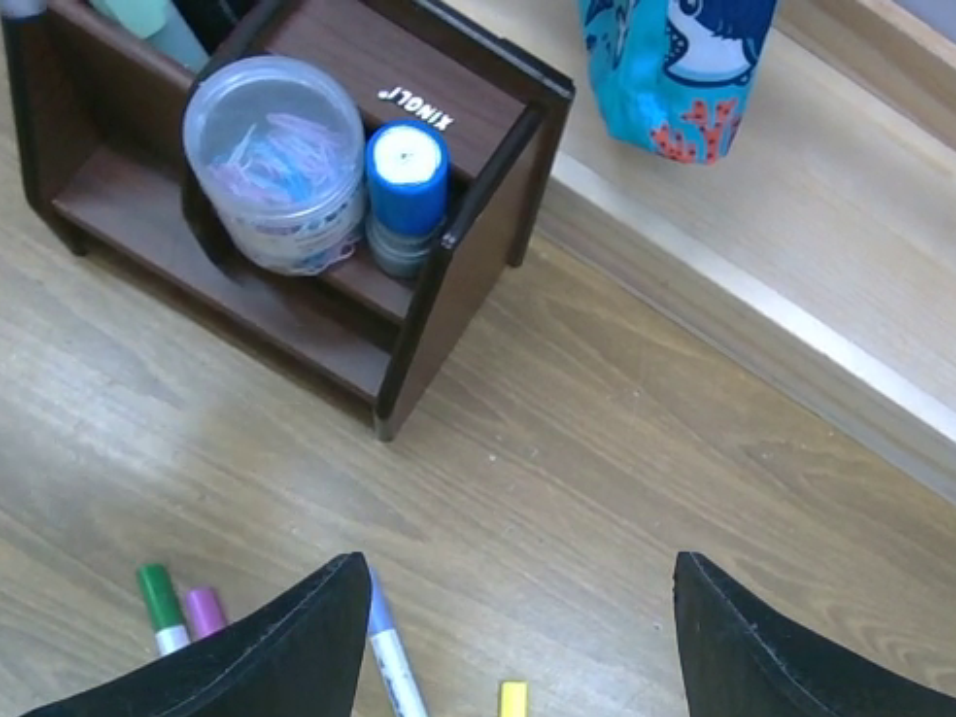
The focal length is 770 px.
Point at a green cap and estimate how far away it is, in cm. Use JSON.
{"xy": [152, 578], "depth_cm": 34.2}
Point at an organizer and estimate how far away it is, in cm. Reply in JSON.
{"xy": [102, 98], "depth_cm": 31.4}
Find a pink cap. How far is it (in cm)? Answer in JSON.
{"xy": [204, 611], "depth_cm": 34.3}
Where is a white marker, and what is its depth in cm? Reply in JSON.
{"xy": [391, 655], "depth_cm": 35.5}
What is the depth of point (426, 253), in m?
0.298
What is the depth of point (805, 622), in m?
0.408
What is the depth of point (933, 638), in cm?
42.1
